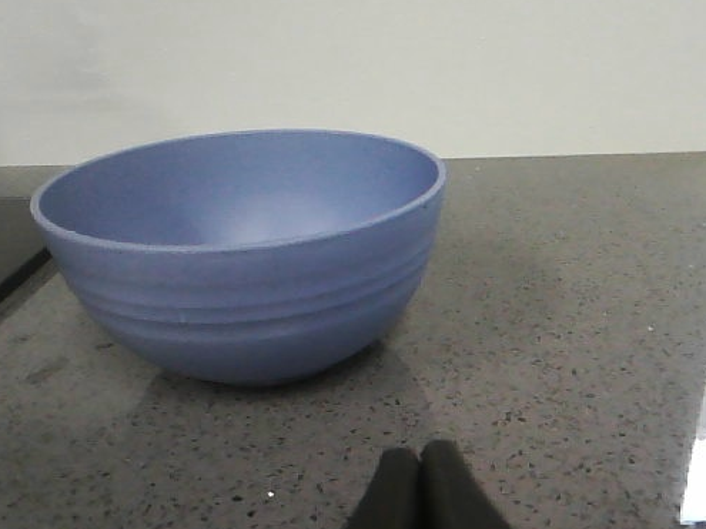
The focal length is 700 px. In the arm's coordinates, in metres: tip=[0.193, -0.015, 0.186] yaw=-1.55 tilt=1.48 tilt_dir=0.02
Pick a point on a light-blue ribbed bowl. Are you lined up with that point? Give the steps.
Light-blue ribbed bowl: pixel (240, 253)
Spot straight below the gripper: below the picture
Offset right in the picture ≈ -0.051 m
Offset up in the picture ≈ 0.096 m
Picture right, in the arm's axes = (cos(yaw), sin(yaw)) = (cos(-1.55), sin(-1.55)) = (0.021, -1.000)
Picture up, in the arm's axes = (-sin(yaw), cos(yaw)) = (1.000, 0.021)
Move = offset right × picture right + offset up × picture up = -0.051 × (0.021, -1.000) + 0.096 × (1.000, 0.021) = (0.095, 0.053) m
New position = tip + move = (0.193, -0.015) + (0.095, 0.053) = (0.288, 0.038) m
Distance to move = √(0.095² + 0.053²) = 0.109 m
Lined up (within 0.02 m)? 0.109 ≥ 0.02, so no
